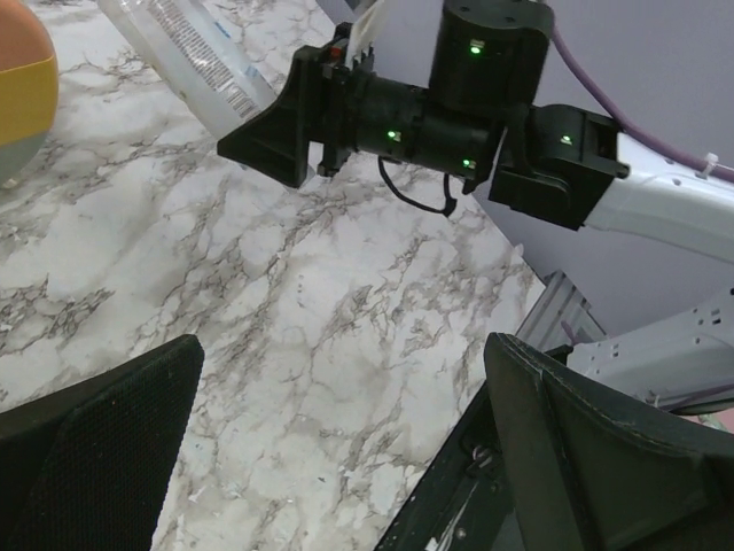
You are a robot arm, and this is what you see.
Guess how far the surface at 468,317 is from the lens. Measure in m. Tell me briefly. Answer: The distance between the lens and the surface at 468,317 is 0.729 metres.
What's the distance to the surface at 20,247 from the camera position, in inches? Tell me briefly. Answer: The surface at 20,247 has a depth from the camera of 18.0 inches.
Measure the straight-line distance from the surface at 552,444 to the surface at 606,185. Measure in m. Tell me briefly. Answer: The 3D distance between the surface at 552,444 and the surface at 606,185 comes to 0.283 metres.
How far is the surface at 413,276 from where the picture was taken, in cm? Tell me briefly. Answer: The surface at 413,276 lies at roughly 70.3 centimetres from the camera.
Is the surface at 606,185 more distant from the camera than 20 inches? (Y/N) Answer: N.
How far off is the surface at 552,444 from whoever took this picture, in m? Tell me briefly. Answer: The camera sees the surface at 552,444 at a depth of 0.100 metres.
